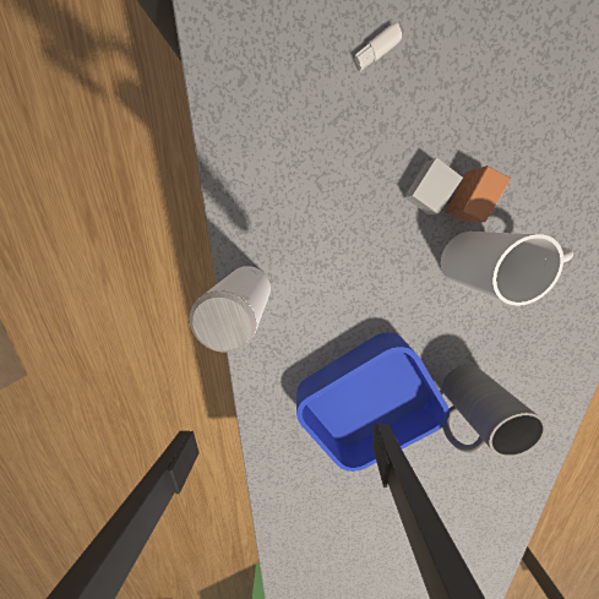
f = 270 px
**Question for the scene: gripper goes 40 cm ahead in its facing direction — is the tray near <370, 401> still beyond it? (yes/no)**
no

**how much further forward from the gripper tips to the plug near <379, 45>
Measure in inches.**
about 8.2 in

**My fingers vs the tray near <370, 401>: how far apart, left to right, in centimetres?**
10.6 cm to the right

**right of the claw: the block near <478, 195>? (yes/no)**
yes

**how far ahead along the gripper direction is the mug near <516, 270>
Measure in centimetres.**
about 17.6 cm

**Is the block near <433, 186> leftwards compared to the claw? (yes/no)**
no

